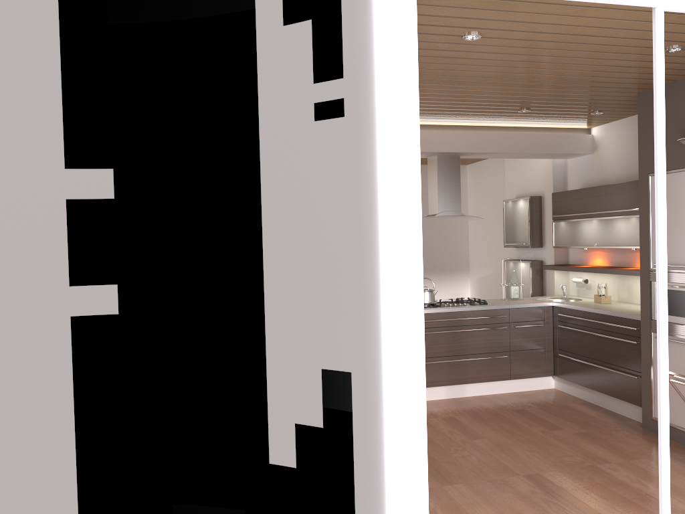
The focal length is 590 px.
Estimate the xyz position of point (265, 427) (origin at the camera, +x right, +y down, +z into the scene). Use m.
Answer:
(-0.25, 0.57, 1.97)

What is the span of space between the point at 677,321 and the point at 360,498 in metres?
3.43

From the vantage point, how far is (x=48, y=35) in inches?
70.4

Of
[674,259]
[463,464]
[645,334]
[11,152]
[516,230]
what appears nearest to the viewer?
[11,152]

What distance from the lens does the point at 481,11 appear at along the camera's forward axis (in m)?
2.93

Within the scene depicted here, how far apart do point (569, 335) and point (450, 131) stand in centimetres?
231

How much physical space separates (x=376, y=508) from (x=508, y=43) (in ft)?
8.71

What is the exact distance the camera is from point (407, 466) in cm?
210

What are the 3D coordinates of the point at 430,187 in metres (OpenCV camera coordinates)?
(0.90, -0.71, 6.06)

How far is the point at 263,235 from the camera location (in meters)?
1.96

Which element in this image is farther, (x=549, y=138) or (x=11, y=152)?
(x=549, y=138)

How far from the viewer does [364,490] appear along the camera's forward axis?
2056 mm

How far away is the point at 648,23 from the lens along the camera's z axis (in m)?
3.17

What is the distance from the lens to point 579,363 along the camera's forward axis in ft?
18.5

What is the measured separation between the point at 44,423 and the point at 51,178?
74 cm

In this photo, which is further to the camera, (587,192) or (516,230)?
(516,230)

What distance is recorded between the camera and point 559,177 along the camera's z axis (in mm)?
6690

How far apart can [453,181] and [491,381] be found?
2047 millimetres

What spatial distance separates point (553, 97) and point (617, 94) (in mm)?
500

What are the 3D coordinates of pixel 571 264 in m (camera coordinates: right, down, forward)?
(2.56, 0.08, 6.63)

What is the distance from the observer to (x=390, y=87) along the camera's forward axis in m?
2.05

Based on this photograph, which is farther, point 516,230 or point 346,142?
point 516,230

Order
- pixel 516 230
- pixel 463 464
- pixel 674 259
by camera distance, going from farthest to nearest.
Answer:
pixel 516 230
pixel 674 259
pixel 463 464
